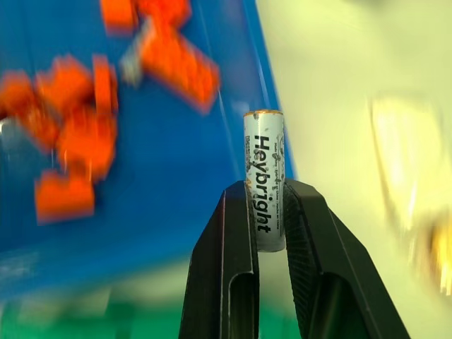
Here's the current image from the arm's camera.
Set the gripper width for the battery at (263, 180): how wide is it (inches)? Around 0.5 inches, I'd say.
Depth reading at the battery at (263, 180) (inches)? Roughly 3.4 inches from the viewpoint.
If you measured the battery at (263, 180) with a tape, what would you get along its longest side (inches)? 1.7 inches end to end.
